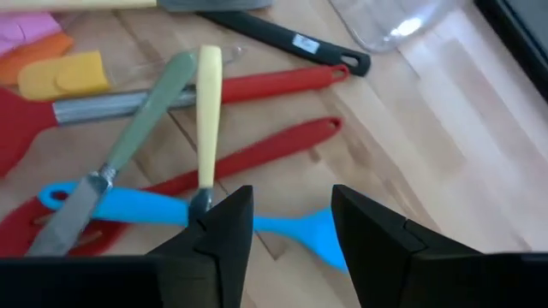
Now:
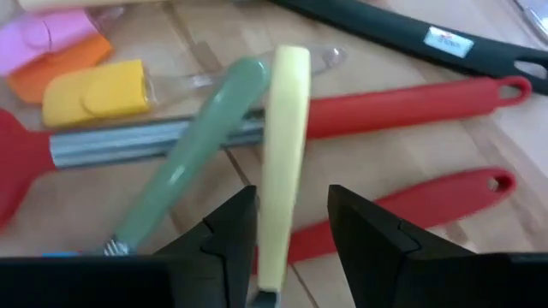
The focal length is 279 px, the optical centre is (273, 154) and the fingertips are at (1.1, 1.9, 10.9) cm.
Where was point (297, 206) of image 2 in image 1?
[218, 142]
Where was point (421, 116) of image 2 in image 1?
[290, 88]
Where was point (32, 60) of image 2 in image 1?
[7, 50]
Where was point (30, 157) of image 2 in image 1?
[33, 118]
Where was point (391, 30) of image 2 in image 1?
[273, 35]
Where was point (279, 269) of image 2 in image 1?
[210, 177]
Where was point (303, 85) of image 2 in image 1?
[218, 70]
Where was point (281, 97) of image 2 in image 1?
[205, 78]
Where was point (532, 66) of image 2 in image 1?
[350, 59]
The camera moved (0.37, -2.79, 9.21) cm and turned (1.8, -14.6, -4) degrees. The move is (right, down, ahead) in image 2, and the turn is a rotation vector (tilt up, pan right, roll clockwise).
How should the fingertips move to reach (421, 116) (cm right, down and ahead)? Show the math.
Same point in image 1: (290, 88)
Lens distortion: small
Without the rotation = (290, 88) rotated by (-1.8, 14.6, 4) degrees = (368, 98)
Parallax in x = 368 - 421 = -53 px
Pixels from centre = 368 - 273 = 95 px
Depth = (focal length * move right - pixels from centre * move ahead) / parallax = (279 * 0.37 - 95 * 9.21) / (-53) = (103.23 - 874.95) / (-53) = -771.72 / (-53) = 14.6 cm
Right of the camera = (x - centre x) * depth / focal length = (421 - 273) * 14.6 / 279 = 7.7 cm
Down from the camera = (y - centre y) * depth / focal length = (116 - 154) * 14.6 / 279 = -2.0 cm
From the fingertips = (right, down, depth) - fingertips = (7.7, -2.0, 14.6) - (1.1, 1.9, 10.9) = (6.6, -3.9, 3.7) cm
Between the fingers? no
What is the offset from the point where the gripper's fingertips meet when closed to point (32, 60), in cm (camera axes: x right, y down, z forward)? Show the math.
Same point in image 1: (7, 50)
Lens distortion: small
Without the rotation = (7, 50) rotated by (-1.8, 14.6, 4) degrees = (126, 64)
Parallax in x = 126 - 32 = 94 px
Pixels from centre = 126 - 273 = -147 px
Depth = (focal length * move right - pixels from centre * move ahead) / parallax = (279 * 0.37 - (-147) * 9.21) / 94 = (103.23 - (-1353.87)) / 94 = 1457.1 / 94 = 15.5 cm
Right of the camera ≈ -13.6 cm
Down from the camera ≈ -5.3 cm
From the fingertips = (right, down, depth) - fingertips = (-13.6, -5.3, 15.5) - (1.1, 1.9, 10.9) = (-14.7, -7.2, 4.6) cm
Between the fingers? no
